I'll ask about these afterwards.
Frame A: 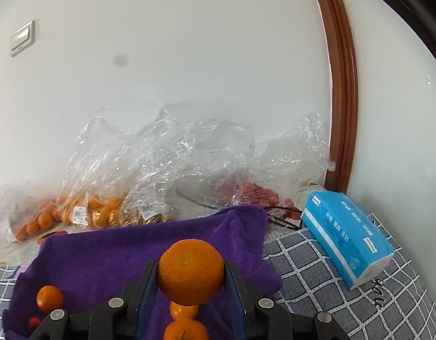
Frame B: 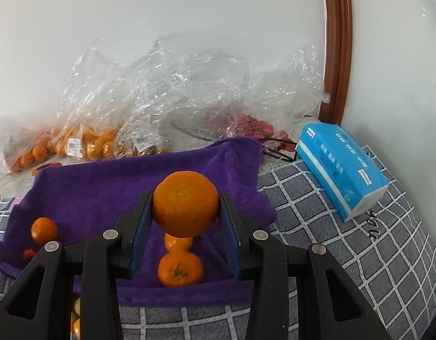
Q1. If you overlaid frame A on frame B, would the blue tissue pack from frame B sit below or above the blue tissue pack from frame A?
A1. Above

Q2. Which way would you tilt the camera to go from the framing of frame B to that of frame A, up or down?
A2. Up

